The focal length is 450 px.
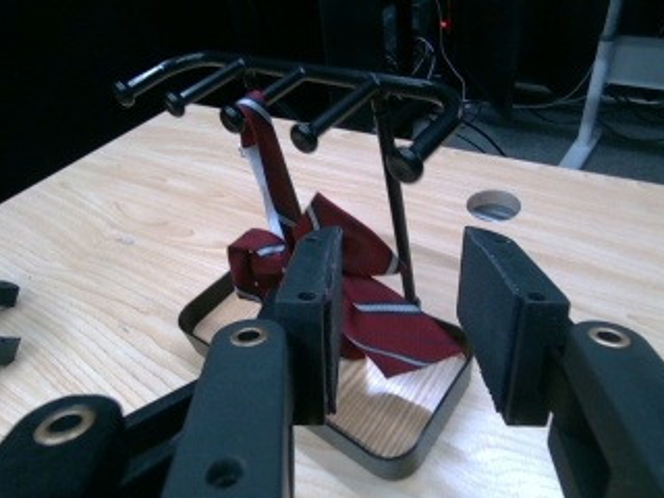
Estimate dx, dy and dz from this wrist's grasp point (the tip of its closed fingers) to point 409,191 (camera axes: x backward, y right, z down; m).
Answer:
(-0.342, 0.062, -0.064)

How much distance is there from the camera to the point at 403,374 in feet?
0.952

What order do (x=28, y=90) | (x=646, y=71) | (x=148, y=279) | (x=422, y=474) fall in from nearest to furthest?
(x=422, y=474) → (x=148, y=279) → (x=28, y=90) → (x=646, y=71)

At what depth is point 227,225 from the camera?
0.466 meters

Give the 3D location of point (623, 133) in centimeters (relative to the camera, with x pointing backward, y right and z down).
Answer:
(-159.7, 108.6, -43.0)

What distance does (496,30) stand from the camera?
4.780ft

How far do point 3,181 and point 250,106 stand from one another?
0.916 metres

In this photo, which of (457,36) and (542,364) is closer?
(542,364)

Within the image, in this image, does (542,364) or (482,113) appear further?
(482,113)

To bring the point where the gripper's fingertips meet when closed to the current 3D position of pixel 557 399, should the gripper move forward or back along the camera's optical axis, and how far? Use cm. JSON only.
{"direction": "back", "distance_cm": 4.0}

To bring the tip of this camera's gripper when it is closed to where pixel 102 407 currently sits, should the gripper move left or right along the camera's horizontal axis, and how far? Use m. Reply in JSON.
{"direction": "left", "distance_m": 0.046}

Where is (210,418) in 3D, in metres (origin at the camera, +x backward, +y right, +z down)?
(-0.055, -0.015, 0.020)

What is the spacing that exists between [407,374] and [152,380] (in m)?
0.185

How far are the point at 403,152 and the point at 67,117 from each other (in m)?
1.028

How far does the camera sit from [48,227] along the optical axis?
20.68 inches

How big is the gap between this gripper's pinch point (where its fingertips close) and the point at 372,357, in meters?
0.168

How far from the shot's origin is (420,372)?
289 millimetres

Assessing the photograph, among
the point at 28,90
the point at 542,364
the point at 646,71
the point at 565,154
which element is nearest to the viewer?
the point at 542,364

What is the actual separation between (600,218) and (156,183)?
0.483 metres

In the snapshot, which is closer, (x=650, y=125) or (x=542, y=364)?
(x=542, y=364)

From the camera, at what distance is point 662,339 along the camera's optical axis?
0.281 metres

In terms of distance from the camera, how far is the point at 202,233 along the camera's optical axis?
0.464 metres

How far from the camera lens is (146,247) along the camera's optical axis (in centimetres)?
46.3

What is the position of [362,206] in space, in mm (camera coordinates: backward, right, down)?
(-450, 31, -42)

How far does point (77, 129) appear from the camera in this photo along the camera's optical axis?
99.3cm

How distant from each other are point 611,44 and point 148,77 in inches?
59.11

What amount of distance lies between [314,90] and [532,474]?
1.595 meters
